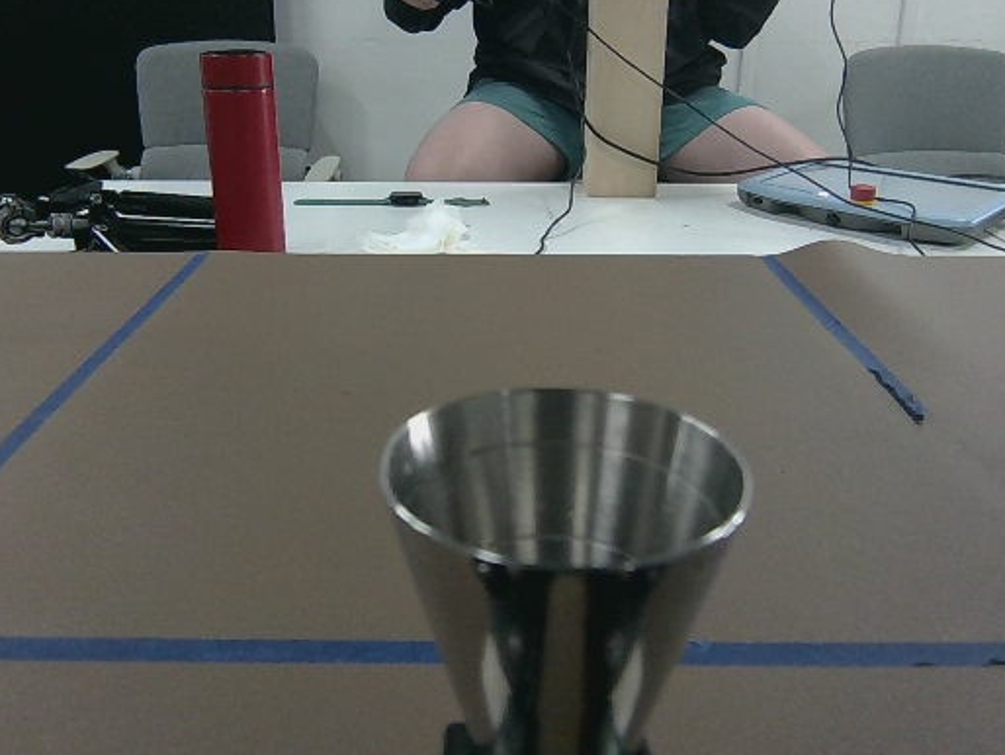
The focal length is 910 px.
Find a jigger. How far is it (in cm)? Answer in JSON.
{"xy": [566, 519], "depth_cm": 14.3}
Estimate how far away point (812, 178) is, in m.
1.205
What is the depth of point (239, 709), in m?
0.255
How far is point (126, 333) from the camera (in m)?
0.513
